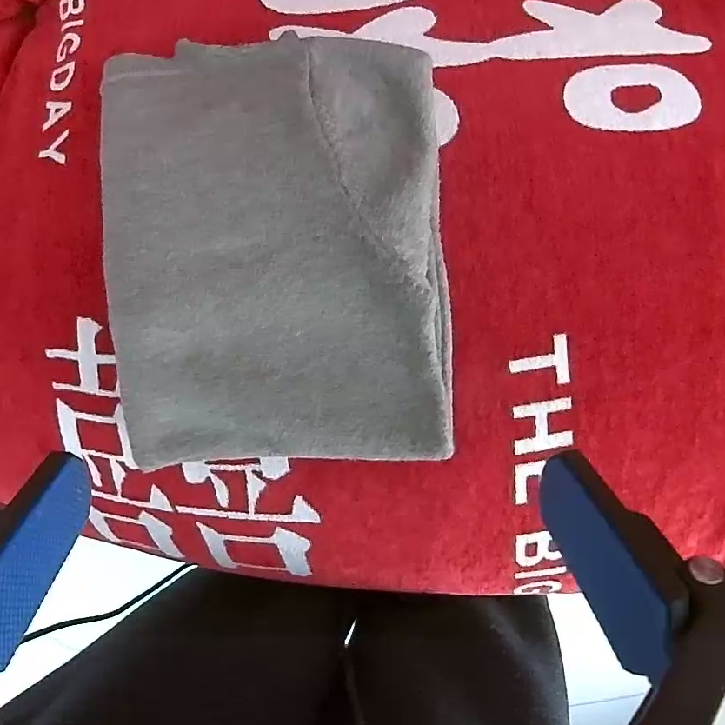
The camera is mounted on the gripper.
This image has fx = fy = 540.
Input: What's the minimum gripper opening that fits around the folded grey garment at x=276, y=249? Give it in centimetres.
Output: Probably around 20.8 centimetres.
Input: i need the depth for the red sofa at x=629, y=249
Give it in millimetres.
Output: Its depth is about 311 millimetres.
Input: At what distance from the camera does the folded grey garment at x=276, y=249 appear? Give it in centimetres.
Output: 30.3 centimetres or so.
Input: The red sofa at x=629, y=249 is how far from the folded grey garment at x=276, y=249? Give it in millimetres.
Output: Approximately 231 millimetres.
